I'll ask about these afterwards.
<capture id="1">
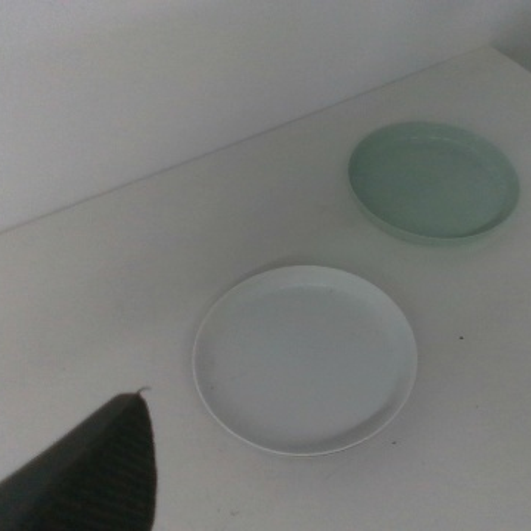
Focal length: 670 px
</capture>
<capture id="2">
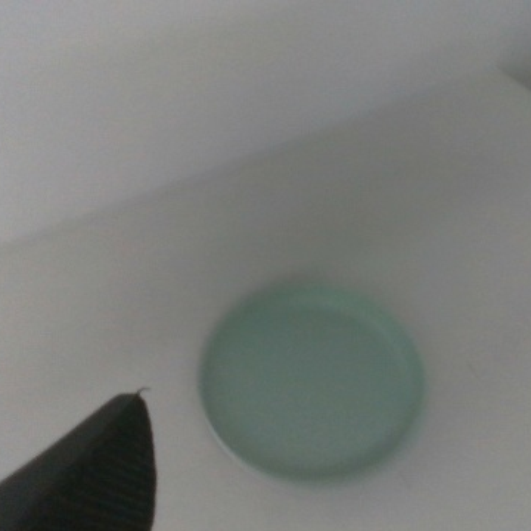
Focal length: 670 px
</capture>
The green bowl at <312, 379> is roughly 190 mm across.
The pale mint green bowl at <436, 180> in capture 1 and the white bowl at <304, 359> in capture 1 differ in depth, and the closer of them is the white bowl.
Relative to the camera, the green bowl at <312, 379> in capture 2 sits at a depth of 571 mm.
